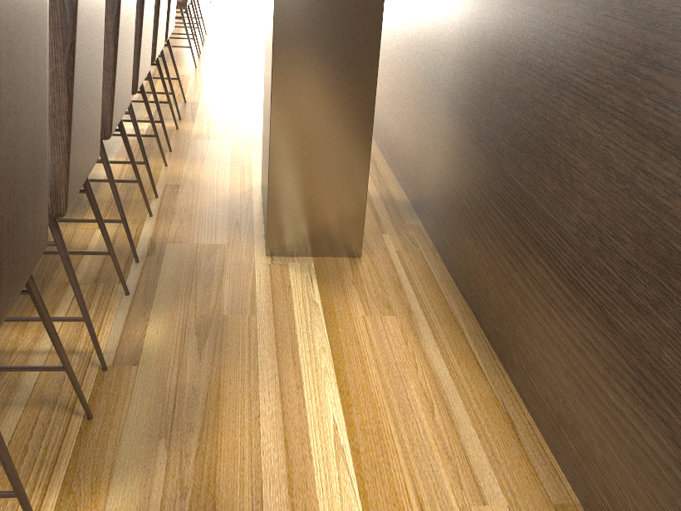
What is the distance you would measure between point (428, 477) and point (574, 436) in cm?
30

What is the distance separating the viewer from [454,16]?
235 centimetres

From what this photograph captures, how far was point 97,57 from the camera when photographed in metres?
1.72

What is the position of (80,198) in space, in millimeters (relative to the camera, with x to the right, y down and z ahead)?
(-973, -215, 2738)

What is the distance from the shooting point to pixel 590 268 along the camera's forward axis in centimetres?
143

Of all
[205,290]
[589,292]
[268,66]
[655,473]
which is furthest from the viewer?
[268,66]

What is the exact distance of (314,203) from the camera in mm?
2331

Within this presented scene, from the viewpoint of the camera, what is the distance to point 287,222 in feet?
7.70

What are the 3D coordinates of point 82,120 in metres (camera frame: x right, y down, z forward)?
(-0.57, -0.30, 1.62)

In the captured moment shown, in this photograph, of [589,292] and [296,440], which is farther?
[296,440]

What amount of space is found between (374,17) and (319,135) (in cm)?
38

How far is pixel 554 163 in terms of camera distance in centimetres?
160

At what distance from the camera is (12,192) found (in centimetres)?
112

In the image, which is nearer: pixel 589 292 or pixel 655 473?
pixel 655 473

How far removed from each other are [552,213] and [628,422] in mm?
495

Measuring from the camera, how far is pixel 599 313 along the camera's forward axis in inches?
54.9

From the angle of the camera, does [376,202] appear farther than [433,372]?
Yes

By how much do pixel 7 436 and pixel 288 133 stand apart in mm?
1156

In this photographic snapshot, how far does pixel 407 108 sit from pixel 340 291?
1.10m

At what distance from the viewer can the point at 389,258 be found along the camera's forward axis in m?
2.44

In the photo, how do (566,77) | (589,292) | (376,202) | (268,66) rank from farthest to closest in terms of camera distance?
1. (376,202)
2. (268,66)
3. (566,77)
4. (589,292)

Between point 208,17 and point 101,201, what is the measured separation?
5.25 meters

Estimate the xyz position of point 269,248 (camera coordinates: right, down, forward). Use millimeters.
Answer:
(-230, -24, 2378)
